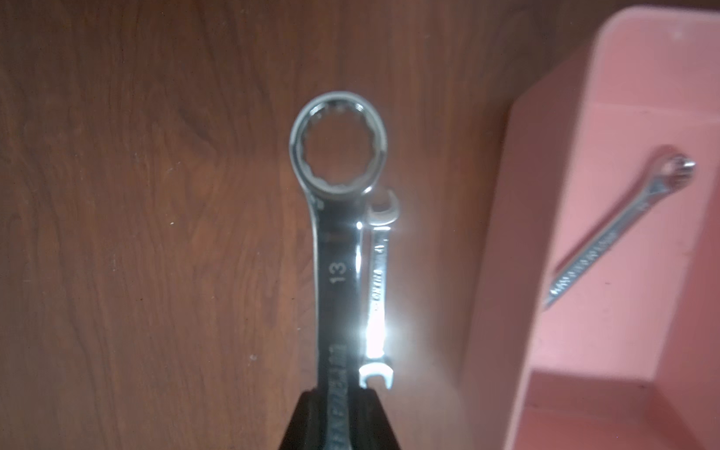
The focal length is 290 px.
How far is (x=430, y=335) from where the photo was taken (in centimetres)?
23.4

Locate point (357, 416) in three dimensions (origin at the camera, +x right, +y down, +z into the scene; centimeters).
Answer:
(-0.1, 4.8, 7.9)

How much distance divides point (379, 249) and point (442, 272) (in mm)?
51

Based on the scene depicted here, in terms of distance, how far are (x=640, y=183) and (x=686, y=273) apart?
0.231 feet

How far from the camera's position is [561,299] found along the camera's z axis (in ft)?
0.73

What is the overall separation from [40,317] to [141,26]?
0.24 m

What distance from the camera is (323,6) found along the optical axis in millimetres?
197

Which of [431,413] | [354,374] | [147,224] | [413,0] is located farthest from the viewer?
[431,413]

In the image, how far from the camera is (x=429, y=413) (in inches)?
9.63

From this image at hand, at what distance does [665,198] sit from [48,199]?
0.46 metres

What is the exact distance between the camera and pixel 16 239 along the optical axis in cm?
22.6

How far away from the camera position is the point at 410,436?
247 mm

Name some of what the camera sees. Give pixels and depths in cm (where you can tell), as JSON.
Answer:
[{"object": "slim wrench", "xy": [378, 288], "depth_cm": 22.7}, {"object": "pink storage box", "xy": [504, 258]}]

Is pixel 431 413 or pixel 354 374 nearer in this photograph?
pixel 354 374

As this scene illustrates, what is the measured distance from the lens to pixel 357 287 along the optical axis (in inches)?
3.23

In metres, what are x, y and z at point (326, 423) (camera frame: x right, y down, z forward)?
(-0.009, 0.050, 0.078)

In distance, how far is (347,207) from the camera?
3.01 inches

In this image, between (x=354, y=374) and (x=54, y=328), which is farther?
(x=54, y=328)
